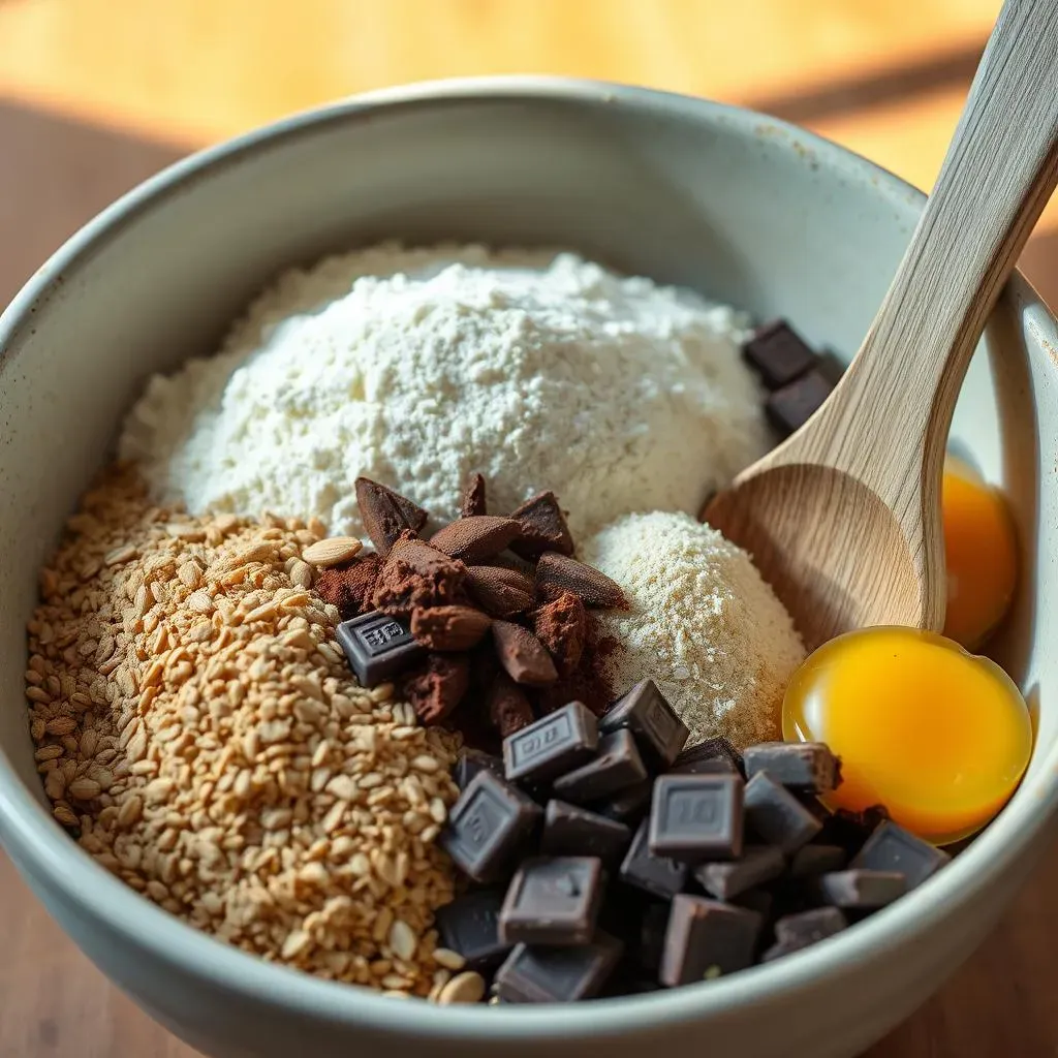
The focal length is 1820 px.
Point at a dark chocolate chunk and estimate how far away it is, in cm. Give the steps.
Position in the image: (558, 971)
Opposite edges: (495, 985), (620, 957)
Span in the image = sqrt((620 - 495)^2 + (985 - 957)^2) = 128 px
True span ≈ 2.1 cm
Depth = focal length * true span / span in the image = 1820 * 2.1 / 128 = 29.9 cm
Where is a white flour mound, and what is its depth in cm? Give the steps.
Position in the image: (458, 392)
Opposite edges: (130, 412), (754, 381)
Span in the image = sqrt((754 - 130)^2 + (412 - 381)^2) = 625 px
True span ≈ 13.0 cm
Depth = focal length * true span / span in the image = 1820 * 13.0 / 625 = 37.9 cm
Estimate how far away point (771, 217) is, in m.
0.404
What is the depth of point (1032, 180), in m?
0.339
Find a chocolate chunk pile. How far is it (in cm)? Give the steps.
Position in the image: (656, 853)
Opposite edges: (457, 863), (943, 853)
Span in the image = sqrt((943 - 457)^2 + (863 - 853)^2) = 486 px
True span ≈ 8.1 cm
Depth = focal length * true span / span in the image = 1820 * 8.1 / 486 = 30.3 cm
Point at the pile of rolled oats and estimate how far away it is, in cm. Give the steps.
Position in the image: (237, 743)
Opposite edges: (72, 519), (444, 1001)
Span in the image = sqrt((444 - 72)^2 + (1001 - 519)^2) = 609 px
True span ≈ 10.7 cm
Depth = focal length * true span / span in the image = 1820 * 10.7 / 609 = 32.0 cm
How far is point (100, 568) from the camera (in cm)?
36.1
